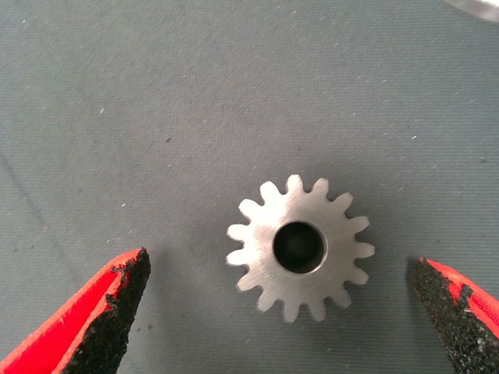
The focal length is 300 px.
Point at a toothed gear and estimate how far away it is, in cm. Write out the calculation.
Position in the image: (310, 208)
Edge pixels: (243, 246), (373, 253)
Size in the image = √((373 − 243)² + (253 − 246)²) = 130 px
Real size ≈ 4.5 cm
Distance from the camera = focal length × real size / size in the image = 300 × 4.5 / 130 = 10.4 cm
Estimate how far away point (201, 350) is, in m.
0.11
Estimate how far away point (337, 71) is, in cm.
11.3
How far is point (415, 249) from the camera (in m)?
0.10
